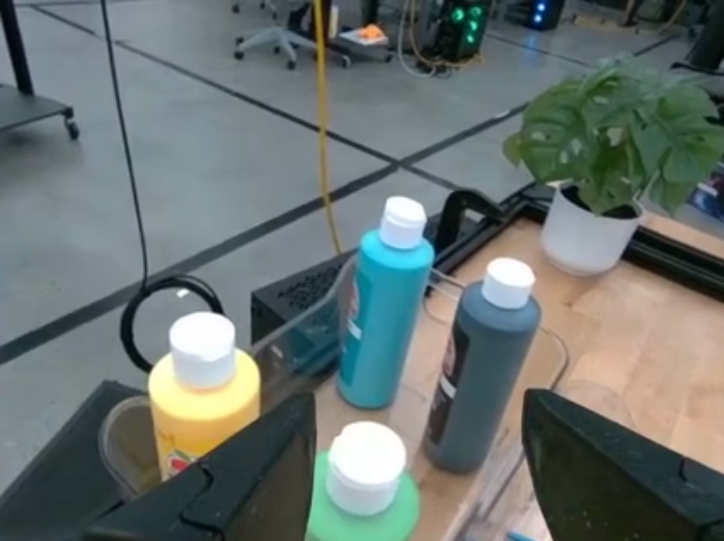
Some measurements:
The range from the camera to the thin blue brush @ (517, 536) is 14.6 inches.
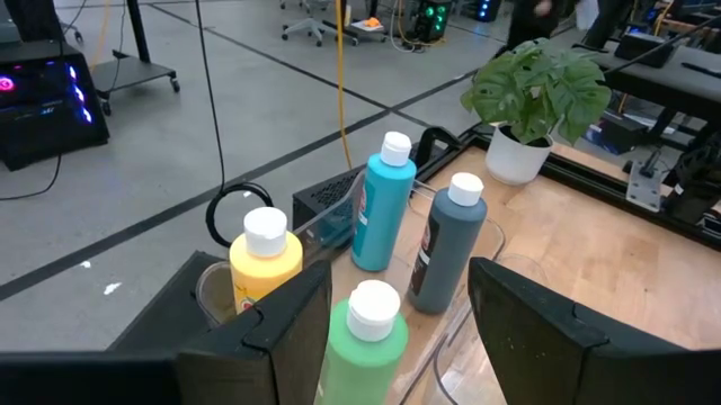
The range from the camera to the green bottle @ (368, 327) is 7.8 inches.
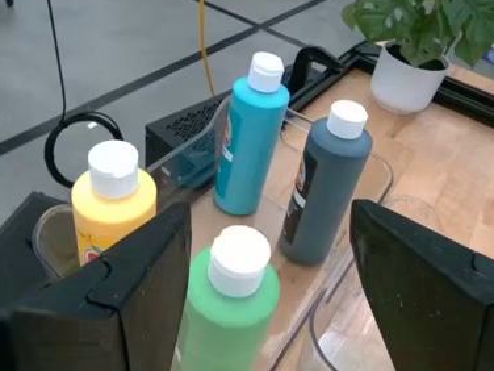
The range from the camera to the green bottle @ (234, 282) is 7.6 inches.
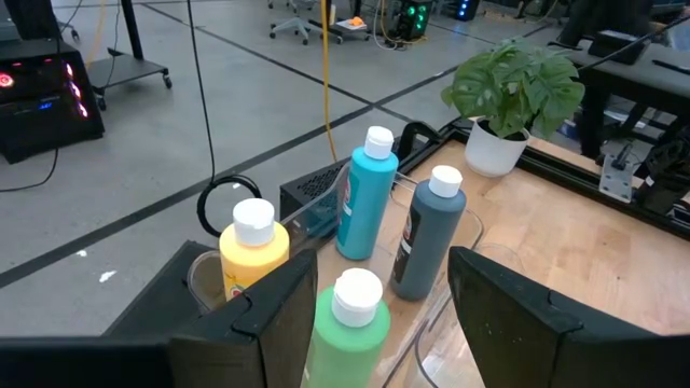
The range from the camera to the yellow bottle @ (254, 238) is 9.3 inches.
